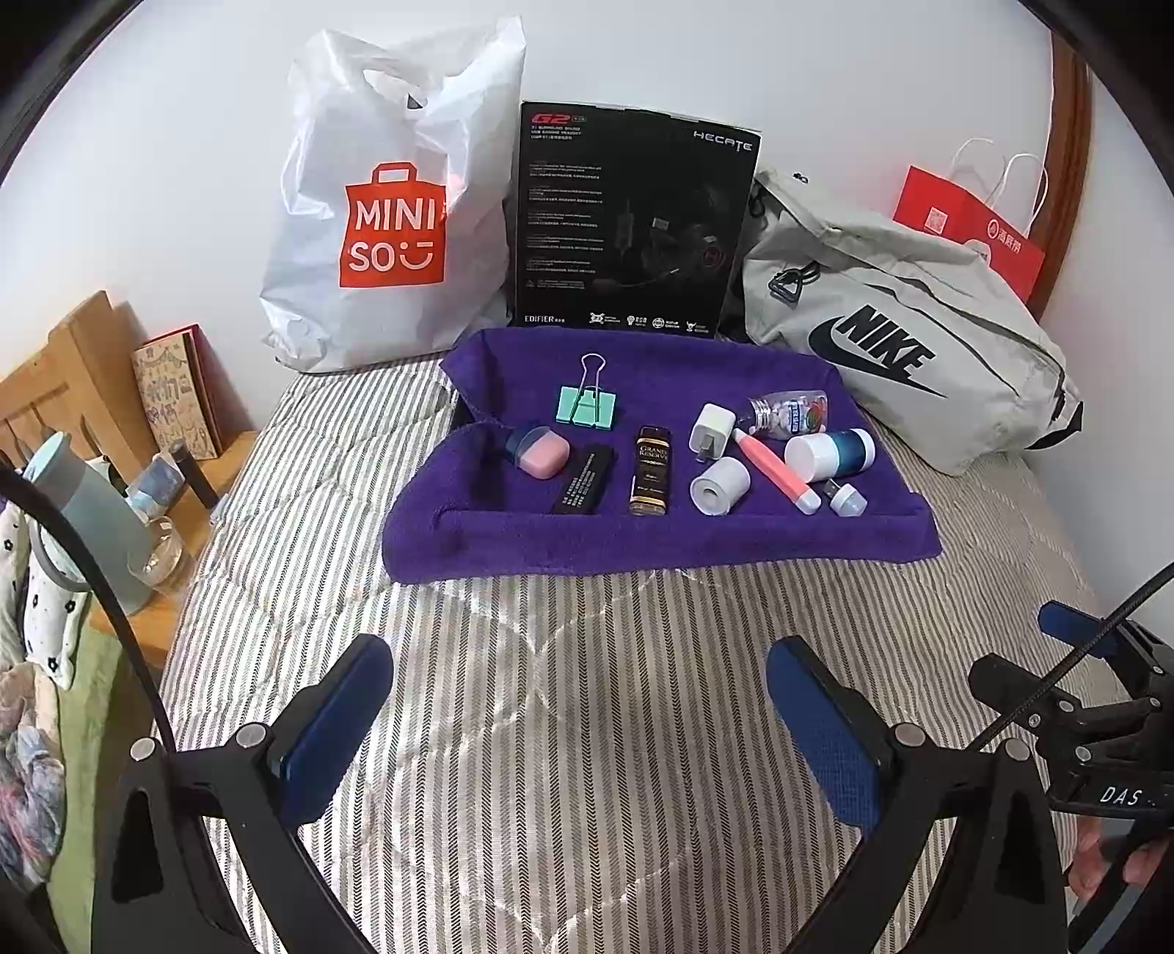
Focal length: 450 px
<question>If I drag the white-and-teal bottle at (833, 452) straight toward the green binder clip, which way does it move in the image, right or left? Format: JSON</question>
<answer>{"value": "left"}</answer>
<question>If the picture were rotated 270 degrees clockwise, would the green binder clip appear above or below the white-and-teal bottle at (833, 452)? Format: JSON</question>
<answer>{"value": "below"}</answer>
